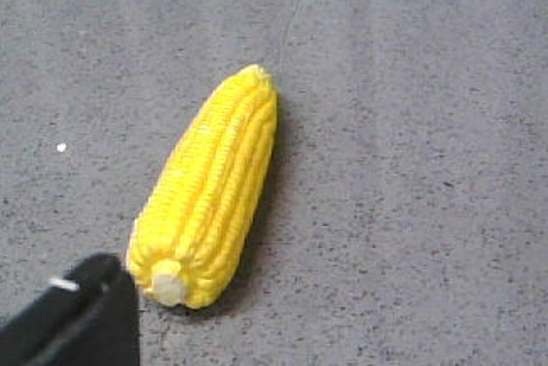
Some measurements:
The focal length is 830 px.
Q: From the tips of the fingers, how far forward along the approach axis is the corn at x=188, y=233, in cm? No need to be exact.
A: 22cm
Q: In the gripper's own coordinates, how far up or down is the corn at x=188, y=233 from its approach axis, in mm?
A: down by 118mm
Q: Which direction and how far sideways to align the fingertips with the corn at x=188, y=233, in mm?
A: left by 76mm
